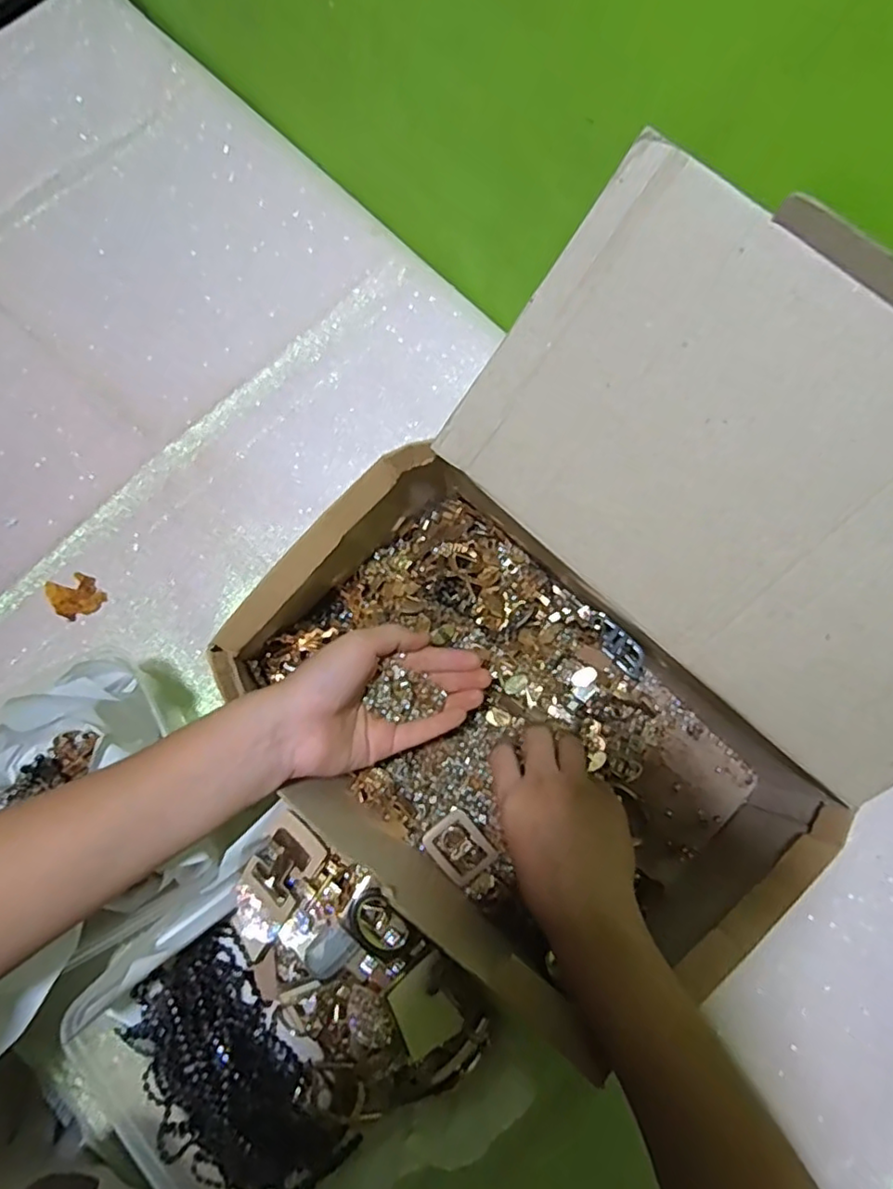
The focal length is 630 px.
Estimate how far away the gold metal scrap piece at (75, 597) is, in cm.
47.8
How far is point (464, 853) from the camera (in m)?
0.421
